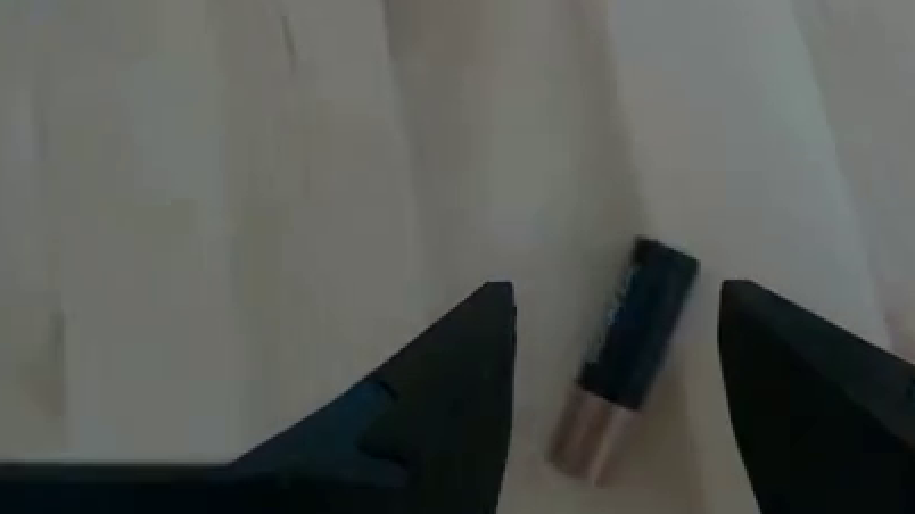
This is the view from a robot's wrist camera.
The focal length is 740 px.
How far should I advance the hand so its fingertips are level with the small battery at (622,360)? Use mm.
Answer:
about 27 mm
